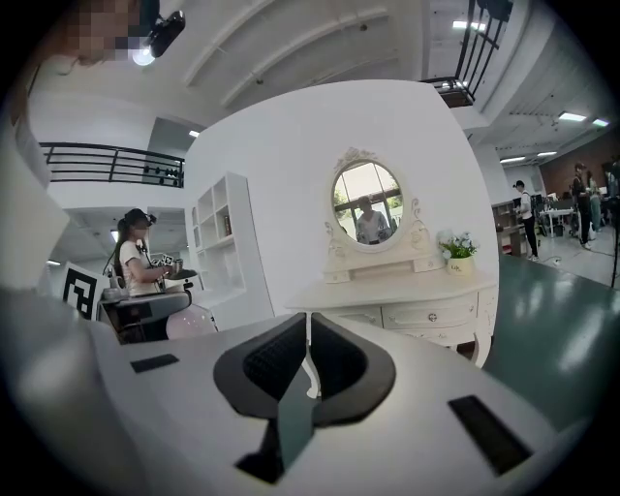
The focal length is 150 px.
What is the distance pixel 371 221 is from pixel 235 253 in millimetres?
1470

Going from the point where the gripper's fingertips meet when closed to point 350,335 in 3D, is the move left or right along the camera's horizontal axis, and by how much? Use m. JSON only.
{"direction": "right", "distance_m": 0.029}

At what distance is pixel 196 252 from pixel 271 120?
5.965 feet

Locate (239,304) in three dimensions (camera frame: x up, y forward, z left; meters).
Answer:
(-0.504, 1.117, 0.605)

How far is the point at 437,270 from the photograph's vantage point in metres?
0.633

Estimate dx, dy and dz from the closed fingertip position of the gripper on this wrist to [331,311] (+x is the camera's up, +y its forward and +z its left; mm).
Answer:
(-249, 522, -99)

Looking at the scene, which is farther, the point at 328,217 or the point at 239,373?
the point at 328,217

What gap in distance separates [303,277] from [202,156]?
2.670m

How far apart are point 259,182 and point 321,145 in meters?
0.700

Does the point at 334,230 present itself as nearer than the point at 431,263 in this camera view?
No

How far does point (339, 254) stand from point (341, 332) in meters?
0.944

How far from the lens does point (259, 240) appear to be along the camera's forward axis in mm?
1406

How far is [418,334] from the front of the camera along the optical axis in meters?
0.473

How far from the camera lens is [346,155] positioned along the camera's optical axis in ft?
2.948

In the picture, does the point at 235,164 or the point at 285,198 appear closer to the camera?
the point at 285,198

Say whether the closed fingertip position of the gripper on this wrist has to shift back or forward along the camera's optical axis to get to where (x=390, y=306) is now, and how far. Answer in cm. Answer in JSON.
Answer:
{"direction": "forward", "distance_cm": 41.3}

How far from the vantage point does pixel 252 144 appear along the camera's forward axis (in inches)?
53.80

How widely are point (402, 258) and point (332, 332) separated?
0.861 m

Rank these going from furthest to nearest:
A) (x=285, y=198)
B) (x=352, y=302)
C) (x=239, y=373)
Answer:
1. (x=285, y=198)
2. (x=352, y=302)
3. (x=239, y=373)

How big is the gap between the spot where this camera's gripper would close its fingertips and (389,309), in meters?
0.567

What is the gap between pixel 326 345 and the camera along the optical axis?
0.084 meters

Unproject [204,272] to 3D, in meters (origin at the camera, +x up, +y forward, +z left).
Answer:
(-0.351, 1.602, 1.346)

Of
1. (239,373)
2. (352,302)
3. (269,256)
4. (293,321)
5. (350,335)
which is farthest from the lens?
(269,256)

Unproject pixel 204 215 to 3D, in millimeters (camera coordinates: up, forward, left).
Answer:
(366, 1573, 1324)

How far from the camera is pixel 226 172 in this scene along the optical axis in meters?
1.220

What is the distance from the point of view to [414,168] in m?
0.744

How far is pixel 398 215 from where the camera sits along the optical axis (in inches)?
32.92
